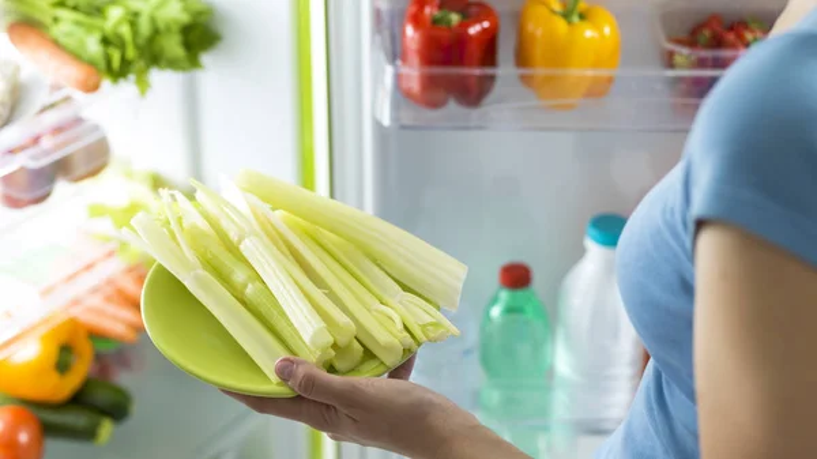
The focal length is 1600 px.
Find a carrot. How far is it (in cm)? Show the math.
Location: (53, 59)
Edges: (8, 27), (97, 89)
Size in pixels = sqrt((97 - 8)**2 + (89 - 27)**2) = 108 px
Actual size ~ 9.3 cm
Distance = focal length * actual size / size in pixels = 1600 * 9.3 / 108 = 137.8 cm
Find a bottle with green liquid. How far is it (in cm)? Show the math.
Location: (515, 349)
Edges: (515, 418), (516, 263)
Size in pixels = sqrt((516 - 515)**2 + (418 - 263)**2) = 155 px
Actual size ~ 16.0 cm
Distance = focal length * actual size / size in pixels = 1600 * 16.0 / 155 = 165.2 cm
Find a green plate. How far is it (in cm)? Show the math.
Location: (210, 342)
Edges: (142, 307), (381, 375)
Size in pixels = sqrt((381 - 142)**2 + (375 - 307)**2) = 248 px
Actual size ~ 17.7 cm
Distance = focal length * actual size / size in pixels = 1600 * 17.7 / 248 = 114.2 cm
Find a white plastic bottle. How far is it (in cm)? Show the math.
Location: (594, 337)
Edges: (594, 429), (597, 217)
Size in pixels = sqrt((597 - 594)**2 + (429 - 217)**2) = 212 px
Actual size ~ 21.6 cm
Distance = focal length * actual size / size in pixels = 1600 * 21.6 / 212 = 163.0 cm
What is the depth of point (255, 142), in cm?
146.7
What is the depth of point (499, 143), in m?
1.567
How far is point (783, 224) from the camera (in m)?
0.869
